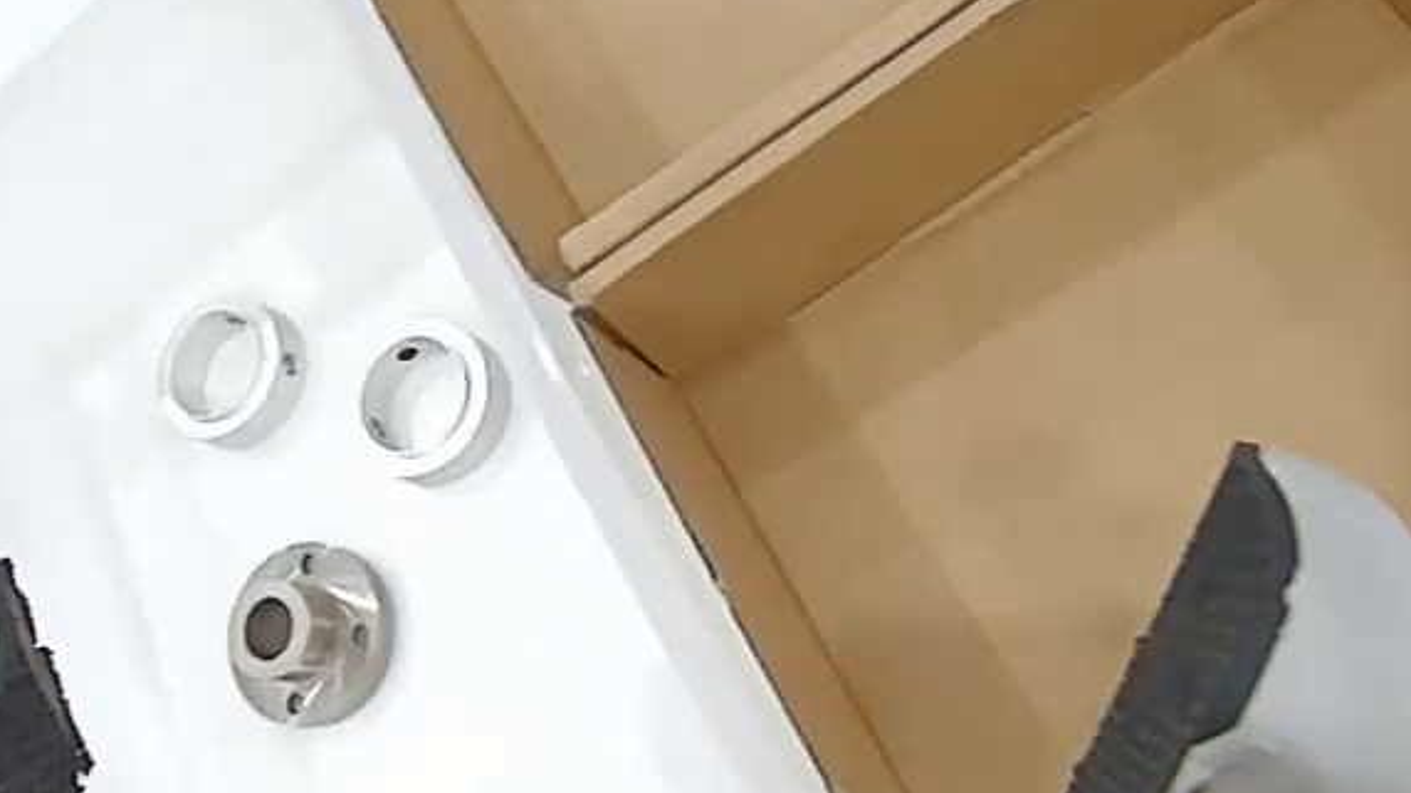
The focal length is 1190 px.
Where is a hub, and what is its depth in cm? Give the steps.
Position in the image: (310, 633)
Opposite edges: (310, 544), (310, 727)
Size in pixels = 727 - 544 = 183 px
Real size: about 5.5 cm
Depth = focal length * real size / size in pixels = 1190 * 5.5 / 183 = 35.8 cm
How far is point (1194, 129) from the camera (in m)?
0.296
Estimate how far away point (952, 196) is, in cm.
31.2
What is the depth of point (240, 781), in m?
0.369
